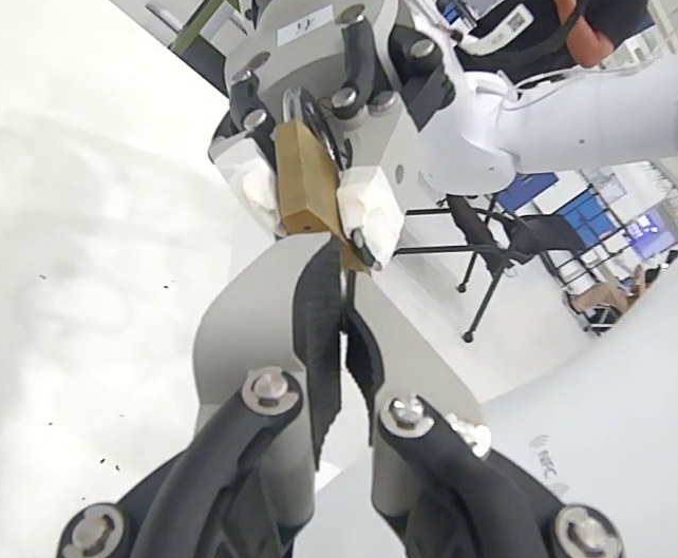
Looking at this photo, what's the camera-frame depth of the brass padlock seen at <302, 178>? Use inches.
5.3 inches
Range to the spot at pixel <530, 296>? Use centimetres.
431.4 centimetres
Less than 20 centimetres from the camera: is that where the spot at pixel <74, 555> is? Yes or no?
Yes
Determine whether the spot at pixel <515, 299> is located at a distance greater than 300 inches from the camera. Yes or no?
No
